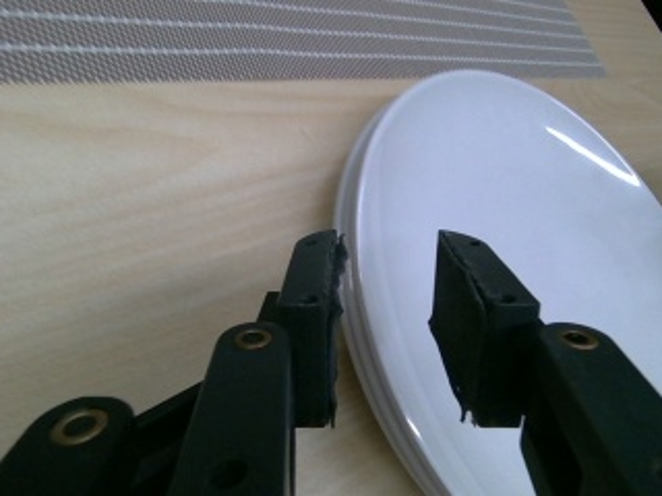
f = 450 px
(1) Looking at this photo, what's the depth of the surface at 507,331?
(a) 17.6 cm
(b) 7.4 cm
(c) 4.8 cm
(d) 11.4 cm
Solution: b
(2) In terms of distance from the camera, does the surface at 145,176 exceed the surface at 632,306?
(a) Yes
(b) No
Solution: b
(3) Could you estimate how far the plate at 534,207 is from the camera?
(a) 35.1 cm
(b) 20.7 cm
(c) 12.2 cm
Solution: b
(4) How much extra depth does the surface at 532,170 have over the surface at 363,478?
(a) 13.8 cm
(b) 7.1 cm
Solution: b
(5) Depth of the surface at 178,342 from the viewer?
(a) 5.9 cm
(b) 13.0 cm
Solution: b
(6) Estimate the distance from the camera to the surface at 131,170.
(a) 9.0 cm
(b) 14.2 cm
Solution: b
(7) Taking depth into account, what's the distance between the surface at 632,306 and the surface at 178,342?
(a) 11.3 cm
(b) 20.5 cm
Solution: b
